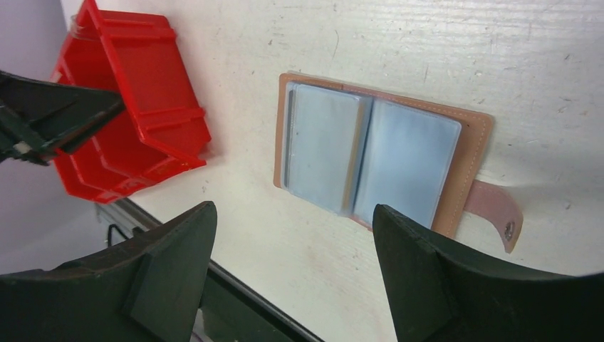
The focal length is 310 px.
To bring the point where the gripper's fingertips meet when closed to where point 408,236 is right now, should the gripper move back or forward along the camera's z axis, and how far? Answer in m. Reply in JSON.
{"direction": "back", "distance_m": 0.048}

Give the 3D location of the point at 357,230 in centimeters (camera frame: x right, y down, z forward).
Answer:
(4.8, 5.0, 25.9)

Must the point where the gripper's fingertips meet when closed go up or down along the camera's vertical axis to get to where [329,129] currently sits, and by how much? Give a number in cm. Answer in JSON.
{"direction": "up", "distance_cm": 4.9}

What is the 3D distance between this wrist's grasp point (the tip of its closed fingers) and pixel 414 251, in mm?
66

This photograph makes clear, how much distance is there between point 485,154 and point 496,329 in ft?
0.489

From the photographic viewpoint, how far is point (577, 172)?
159 millimetres

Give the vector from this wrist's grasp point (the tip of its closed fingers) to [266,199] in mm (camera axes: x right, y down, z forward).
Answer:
(-31, 11, 171)

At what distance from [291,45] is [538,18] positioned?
16.0 cm

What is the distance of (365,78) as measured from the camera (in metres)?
0.217

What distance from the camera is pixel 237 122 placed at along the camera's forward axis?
316 millimetres

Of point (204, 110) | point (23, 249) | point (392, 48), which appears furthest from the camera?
point (23, 249)

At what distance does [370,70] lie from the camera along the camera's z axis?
0.698 feet

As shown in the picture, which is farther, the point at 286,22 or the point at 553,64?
the point at 286,22

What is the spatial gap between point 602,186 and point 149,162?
0.422m

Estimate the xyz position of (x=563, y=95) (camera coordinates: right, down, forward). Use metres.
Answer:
(0.133, -0.038, 0.154)

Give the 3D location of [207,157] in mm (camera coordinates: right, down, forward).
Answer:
(-109, -16, 367)

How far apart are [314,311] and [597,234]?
0.803 ft

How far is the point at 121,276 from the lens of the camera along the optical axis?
6.9 centimetres

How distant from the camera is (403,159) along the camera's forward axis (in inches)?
8.01

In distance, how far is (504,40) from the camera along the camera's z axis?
0.162 meters

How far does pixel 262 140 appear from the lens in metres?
0.300

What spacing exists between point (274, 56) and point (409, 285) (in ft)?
0.711

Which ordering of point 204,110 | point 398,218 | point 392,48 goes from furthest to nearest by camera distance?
1. point 204,110
2. point 392,48
3. point 398,218

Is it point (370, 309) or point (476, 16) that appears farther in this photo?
point (370, 309)

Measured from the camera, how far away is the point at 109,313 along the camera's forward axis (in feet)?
0.212

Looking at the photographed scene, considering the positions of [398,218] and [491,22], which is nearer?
[398,218]

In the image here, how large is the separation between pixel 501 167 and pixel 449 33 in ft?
0.273
